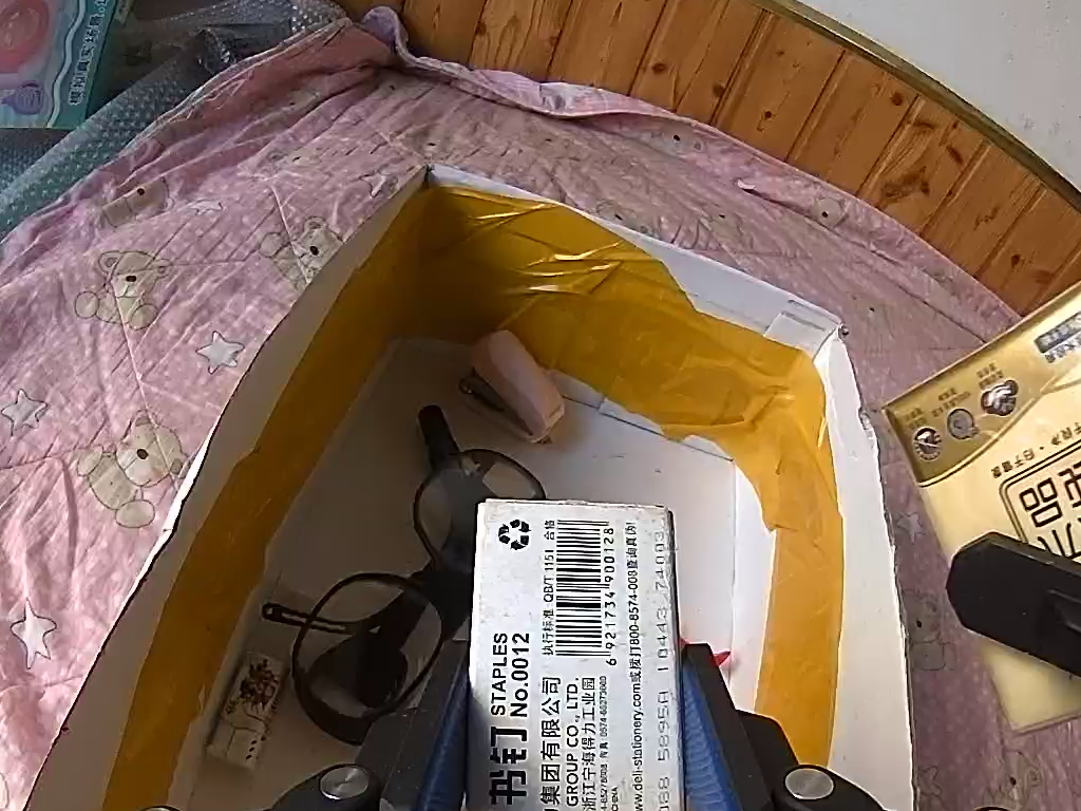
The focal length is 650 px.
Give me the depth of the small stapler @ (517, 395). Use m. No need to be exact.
I'd say 0.32 m.

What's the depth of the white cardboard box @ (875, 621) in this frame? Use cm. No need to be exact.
Roughly 19 cm.

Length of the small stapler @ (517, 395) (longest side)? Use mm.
Best guess, 57 mm.

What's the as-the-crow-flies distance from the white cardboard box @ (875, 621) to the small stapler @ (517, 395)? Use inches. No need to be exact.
It's about 8 in.

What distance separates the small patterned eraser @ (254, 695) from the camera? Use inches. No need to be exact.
Close to 8 in.

